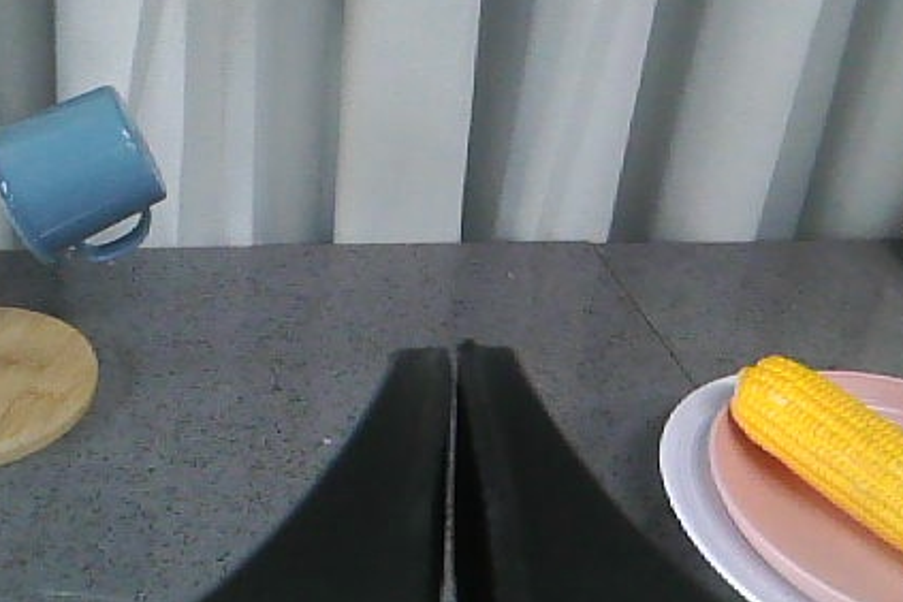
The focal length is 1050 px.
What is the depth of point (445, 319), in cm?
68.7
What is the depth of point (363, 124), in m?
0.717
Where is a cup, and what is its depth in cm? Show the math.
Location: (75, 171)
Opposite edges: (6, 212), (147, 151)
Span in the image = sqrt((147 - 6)^2 + (212 - 151)^2) = 154 px
Actual span ≈ 7.0 cm
Depth = focal length * actual span / span in the image = 1050 * 7.0 / 154 = 47.7 cm
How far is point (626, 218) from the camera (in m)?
0.841
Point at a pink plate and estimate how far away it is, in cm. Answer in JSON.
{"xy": [825, 551], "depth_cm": 50.7}
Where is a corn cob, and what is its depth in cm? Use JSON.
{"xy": [837, 445], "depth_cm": 51.9}
